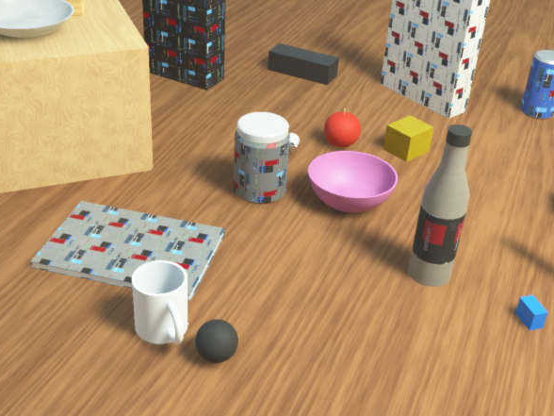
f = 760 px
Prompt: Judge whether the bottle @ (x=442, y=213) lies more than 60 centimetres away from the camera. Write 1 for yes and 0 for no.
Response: 1

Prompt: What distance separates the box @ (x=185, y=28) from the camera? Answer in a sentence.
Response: Along the camera's viewing axis, the box @ (x=185, y=28) is 148.5 centimetres out.

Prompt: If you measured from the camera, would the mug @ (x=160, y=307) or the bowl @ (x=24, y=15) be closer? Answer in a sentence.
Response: Between the mug @ (x=160, y=307) and the bowl @ (x=24, y=15), the one more in the foreground is the mug.

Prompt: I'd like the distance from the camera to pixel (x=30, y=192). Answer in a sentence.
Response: Seen from the camera, pixel (x=30, y=192) lies at a depth of 119.3 centimetres.

